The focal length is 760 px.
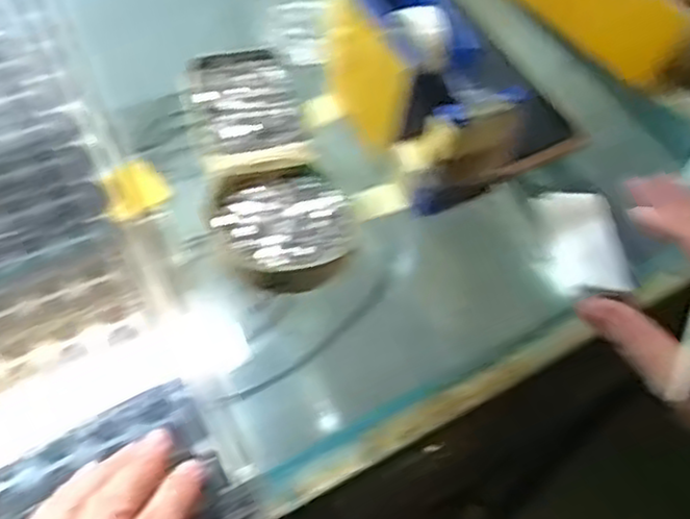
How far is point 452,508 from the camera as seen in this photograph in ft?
3.70

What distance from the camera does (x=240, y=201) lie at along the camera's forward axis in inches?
17.04

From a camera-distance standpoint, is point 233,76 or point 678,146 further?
point 678,146

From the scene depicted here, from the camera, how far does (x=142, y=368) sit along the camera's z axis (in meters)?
0.37

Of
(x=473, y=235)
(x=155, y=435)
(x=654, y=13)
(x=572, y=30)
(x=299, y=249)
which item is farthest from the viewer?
(x=473, y=235)

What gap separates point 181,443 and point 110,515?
0.08m

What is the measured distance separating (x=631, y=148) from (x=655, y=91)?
0.05 m

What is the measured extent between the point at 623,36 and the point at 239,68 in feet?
0.85

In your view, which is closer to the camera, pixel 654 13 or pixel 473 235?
pixel 654 13

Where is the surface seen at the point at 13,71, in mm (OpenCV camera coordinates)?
(-208, -116, 487)

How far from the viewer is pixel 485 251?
78.2 centimetres

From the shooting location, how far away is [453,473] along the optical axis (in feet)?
3.69

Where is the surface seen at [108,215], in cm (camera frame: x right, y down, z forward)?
(-13.1, -2.4, 42.4)

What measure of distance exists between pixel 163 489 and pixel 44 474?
78mm

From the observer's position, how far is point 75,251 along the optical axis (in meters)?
0.40

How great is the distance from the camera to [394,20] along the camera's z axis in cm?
41.9

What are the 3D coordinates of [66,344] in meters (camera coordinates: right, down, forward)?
(-0.138, 0.042, 0.371)

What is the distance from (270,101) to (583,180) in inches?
11.17

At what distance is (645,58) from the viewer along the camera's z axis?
0.53 m

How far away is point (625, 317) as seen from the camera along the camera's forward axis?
1.217ft

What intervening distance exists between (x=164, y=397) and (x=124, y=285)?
0.221ft

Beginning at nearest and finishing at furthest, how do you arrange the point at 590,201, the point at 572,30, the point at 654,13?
the point at 590,201, the point at 654,13, the point at 572,30

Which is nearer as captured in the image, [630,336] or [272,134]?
[630,336]
